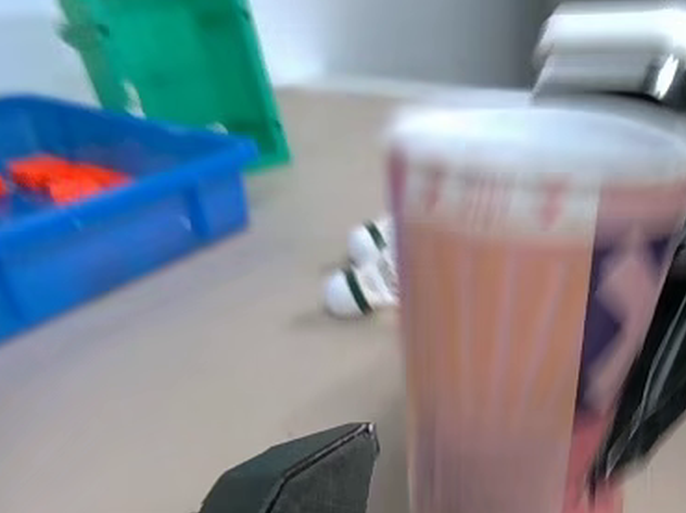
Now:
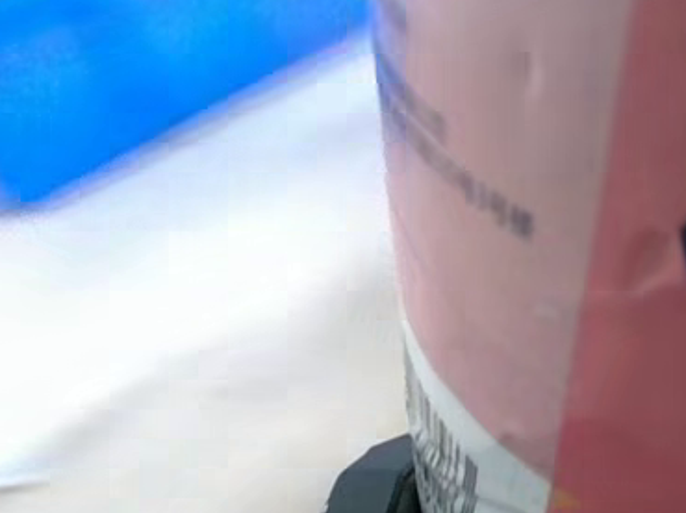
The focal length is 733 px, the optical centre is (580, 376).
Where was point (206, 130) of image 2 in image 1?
out of view
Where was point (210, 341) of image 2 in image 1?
out of view
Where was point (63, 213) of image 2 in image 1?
out of view
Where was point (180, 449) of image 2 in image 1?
out of view
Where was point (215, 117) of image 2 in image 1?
out of view
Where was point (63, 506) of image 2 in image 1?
out of view
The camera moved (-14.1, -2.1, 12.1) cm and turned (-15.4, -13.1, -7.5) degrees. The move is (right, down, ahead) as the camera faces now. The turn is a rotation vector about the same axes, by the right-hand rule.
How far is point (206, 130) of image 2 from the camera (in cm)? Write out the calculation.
Match in image 1: out of view, so can't triangulate
Depth by eye ~ 23.7 cm
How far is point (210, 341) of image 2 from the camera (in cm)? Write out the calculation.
Match in image 1: out of view, so can't triangulate
Depth by eye ~ 17.2 cm
